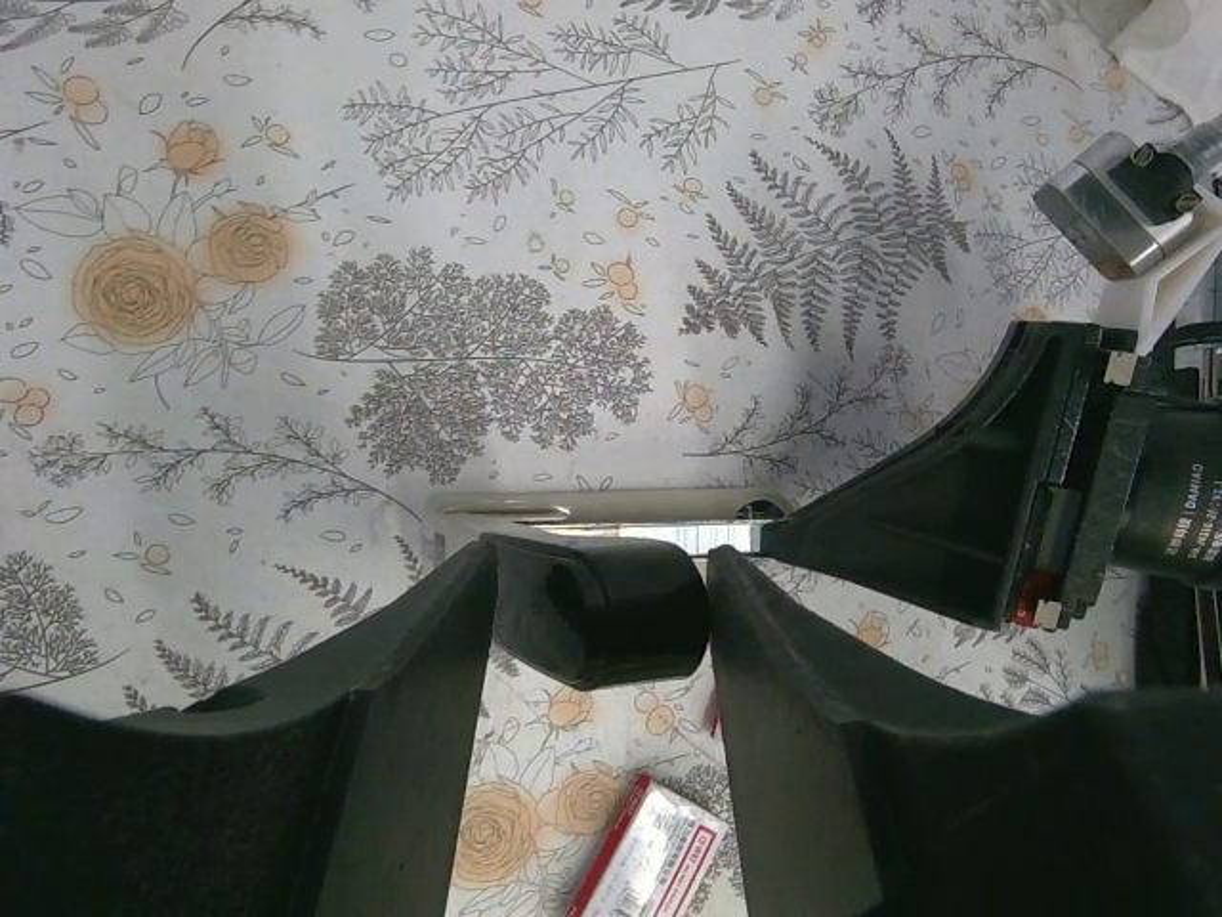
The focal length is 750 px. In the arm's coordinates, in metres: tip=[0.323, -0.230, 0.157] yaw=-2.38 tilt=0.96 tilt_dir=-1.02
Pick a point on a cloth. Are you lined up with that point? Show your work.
Cloth: pixel (350, 262)
Where the gripper would land, going straight down: (596, 561)
Offset right in the image ≈ -0.055 m
Offset up in the image ≈ 0.103 m
Image right, in the arm's axes = (cos(yaw), sin(yaw)) = (cos(-2.38), sin(-2.38)) = (-0.724, -0.690)
Image up, in the arm's axes = (-sin(yaw), cos(yaw)) = (0.690, -0.724)
Move = offset right · image right + offset up · image up = -0.055 · (-0.724, -0.690) + 0.103 · (0.690, -0.724) = (0.111, -0.037) m
Target = tip + move = (0.323, -0.230) + (0.111, -0.037) = (0.434, -0.267) m
Distance to move = √(0.111² + (-0.037)²) = 0.117 m
Lined up (within 0.02 m)? 0.117 ≥ 0.02, so no
